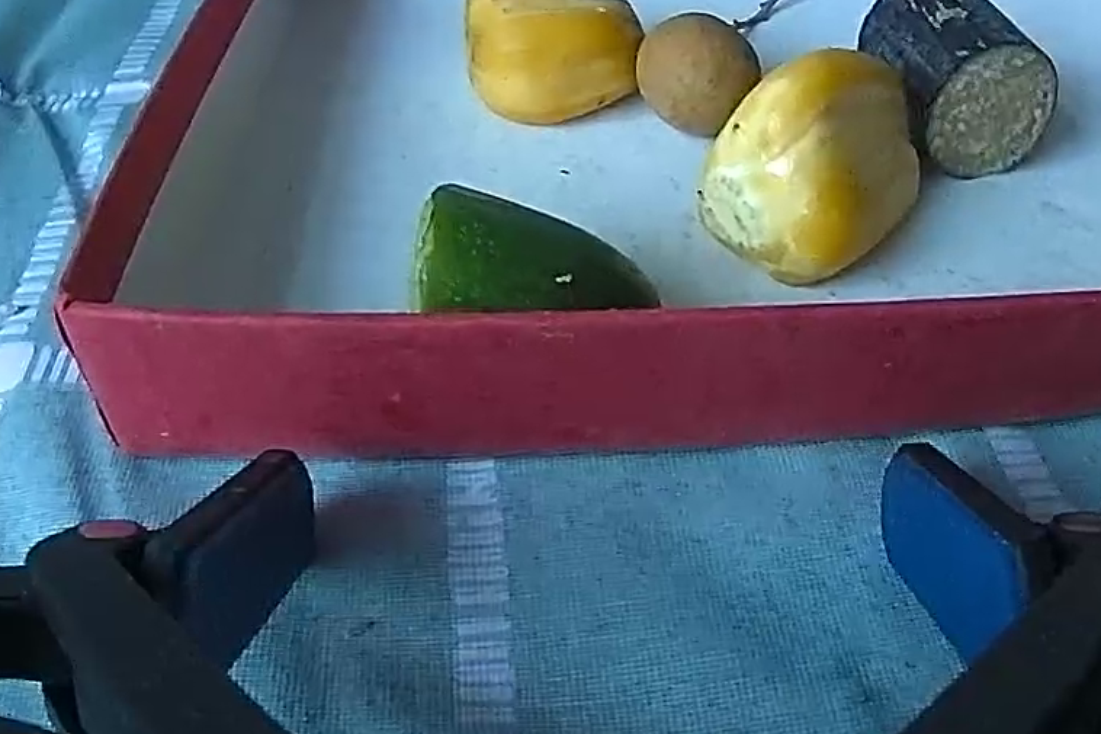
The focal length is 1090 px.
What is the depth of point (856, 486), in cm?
16.5
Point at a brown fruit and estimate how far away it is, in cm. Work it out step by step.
Location: (696, 64)
Edges: (658, 114), (730, 21)
Size in pixels = √((730 - 658)² + (114 - 21)²) = 118 px
Actual size ≈ 2.6 cm
Distance from the camera = focal length · actual size / size in pixels = 1090 · 2.6 / 118 = 24.0 cm
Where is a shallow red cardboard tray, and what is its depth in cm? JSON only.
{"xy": [728, 372], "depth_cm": 15.6}
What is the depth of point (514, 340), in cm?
14.9
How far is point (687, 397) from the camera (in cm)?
16.0
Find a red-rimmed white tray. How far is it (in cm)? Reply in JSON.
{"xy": [236, 281], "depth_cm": 20.1}
